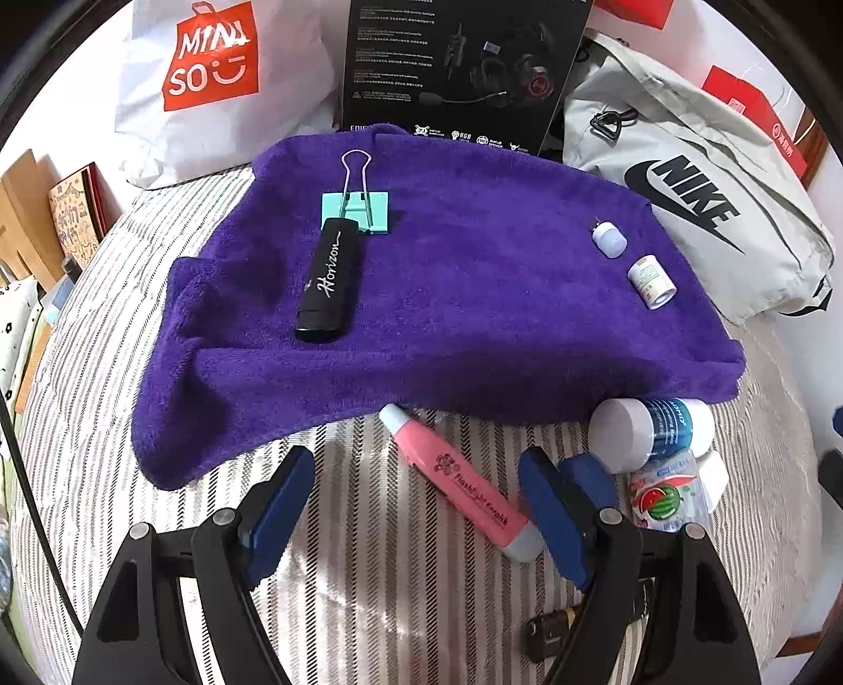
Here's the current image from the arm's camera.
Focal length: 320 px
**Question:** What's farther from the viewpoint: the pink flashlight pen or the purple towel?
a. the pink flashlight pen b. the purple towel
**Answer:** b.

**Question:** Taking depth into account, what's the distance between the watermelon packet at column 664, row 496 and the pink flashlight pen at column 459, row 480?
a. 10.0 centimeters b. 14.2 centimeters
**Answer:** a.

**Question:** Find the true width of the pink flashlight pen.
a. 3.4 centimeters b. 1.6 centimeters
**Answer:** b.

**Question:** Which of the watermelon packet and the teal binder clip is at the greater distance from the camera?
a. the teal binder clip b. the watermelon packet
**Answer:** a.

